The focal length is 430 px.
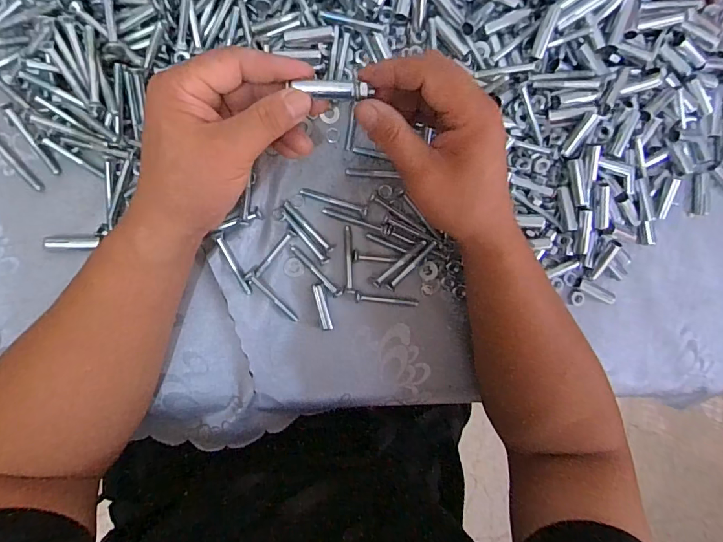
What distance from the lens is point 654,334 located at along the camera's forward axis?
422mm

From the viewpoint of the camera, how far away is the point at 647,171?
0.399 meters

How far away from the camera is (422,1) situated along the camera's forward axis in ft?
1.114

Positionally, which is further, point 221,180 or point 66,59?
point 66,59

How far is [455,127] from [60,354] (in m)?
0.282

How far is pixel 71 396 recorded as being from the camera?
0.276m

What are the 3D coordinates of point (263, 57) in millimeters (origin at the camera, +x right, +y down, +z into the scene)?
(-58, -126, 256)

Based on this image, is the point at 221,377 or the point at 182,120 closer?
the point at 182,120

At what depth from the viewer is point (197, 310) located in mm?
354

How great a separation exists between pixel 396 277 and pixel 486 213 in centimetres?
11.0

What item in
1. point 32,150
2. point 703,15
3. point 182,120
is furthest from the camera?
point 703,15

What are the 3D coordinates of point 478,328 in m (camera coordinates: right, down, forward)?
(0.096, 0.047, 0.356)

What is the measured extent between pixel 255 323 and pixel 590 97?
33.6 cm

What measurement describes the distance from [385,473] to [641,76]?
51.5 centimetres

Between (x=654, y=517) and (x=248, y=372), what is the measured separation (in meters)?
1.675

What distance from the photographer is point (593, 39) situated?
0.354 m

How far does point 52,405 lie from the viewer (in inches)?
10.74

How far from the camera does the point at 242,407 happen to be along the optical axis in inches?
14.23

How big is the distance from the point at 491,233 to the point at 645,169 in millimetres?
208

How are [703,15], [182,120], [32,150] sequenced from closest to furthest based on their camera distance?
[182,120]
[32,150]
[703,15]

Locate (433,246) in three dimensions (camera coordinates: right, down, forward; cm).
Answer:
(6.0, -2.1, 36.3)

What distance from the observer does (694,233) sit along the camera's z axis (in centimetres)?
42.2

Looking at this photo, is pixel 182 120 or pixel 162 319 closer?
pixel 182 120
